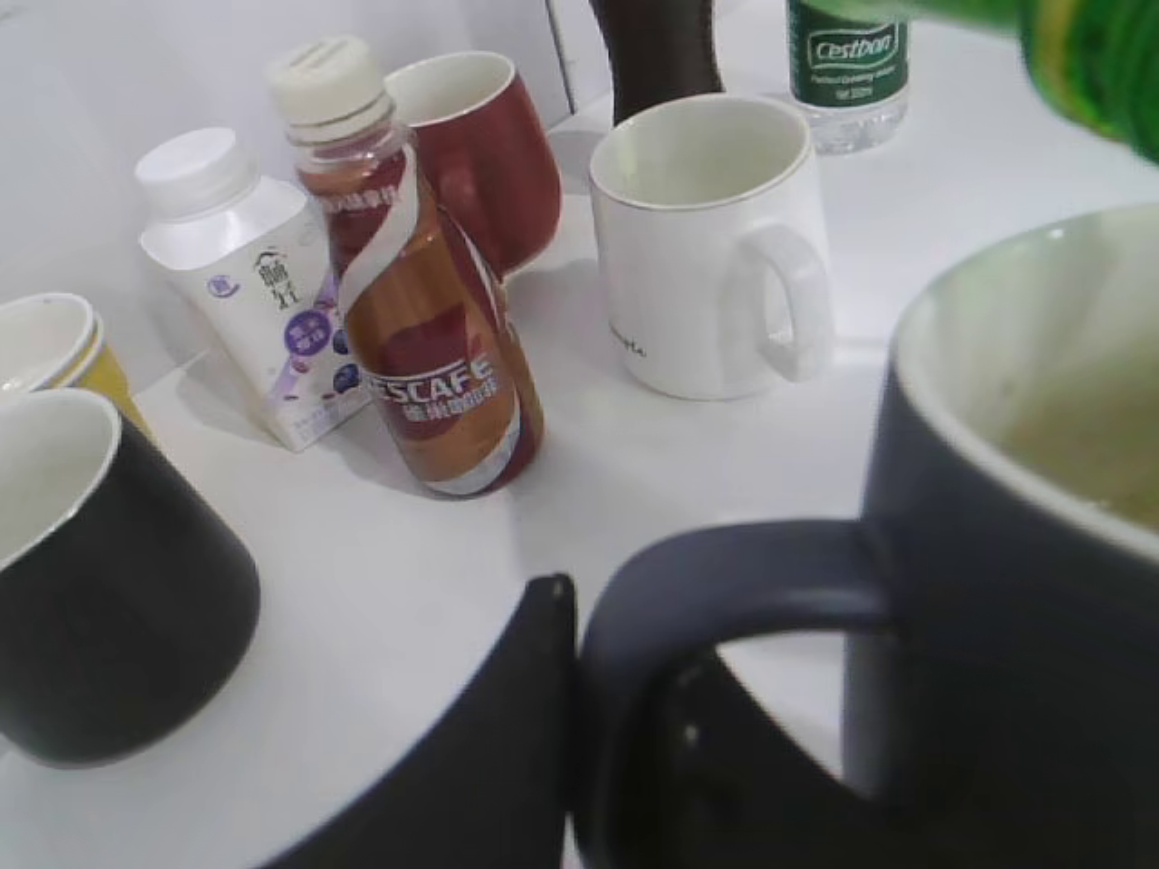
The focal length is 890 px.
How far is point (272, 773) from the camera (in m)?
0.27
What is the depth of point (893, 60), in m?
0.44
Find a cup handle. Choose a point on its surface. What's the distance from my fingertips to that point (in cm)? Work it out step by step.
Where the fingertips would meet: pixel (596, 638), depth: about 12.0 cm
Cup handle: pixel (783, 252), depth: about 29.6 cm
Ahead = object depth - fingertip depth = 29.6 - 12.0 = 17.6 cm
Right of the fingertips: about 6.5 cm
Down from the fingertips: about -8.2 cm
Distance = sqrt(ahead^2 + right^2 + down^2) = sqrt(17.6^2 + 6.5^2 + (-8.2)^2) = 20.5 cm
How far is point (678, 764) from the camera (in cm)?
7.5
